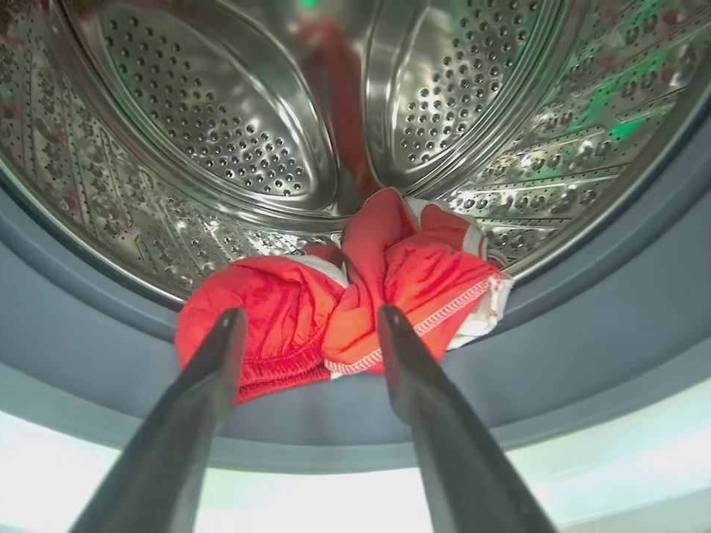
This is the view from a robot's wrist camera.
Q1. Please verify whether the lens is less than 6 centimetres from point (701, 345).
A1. Nope

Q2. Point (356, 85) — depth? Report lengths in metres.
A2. 0.370 metres

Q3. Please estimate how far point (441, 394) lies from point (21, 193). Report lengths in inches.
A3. 7.4 inches

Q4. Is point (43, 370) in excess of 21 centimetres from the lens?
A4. Nope

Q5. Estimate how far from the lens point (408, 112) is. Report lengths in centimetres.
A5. 38.9 centimetres

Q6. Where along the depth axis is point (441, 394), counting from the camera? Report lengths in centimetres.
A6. 7.3 centimetres

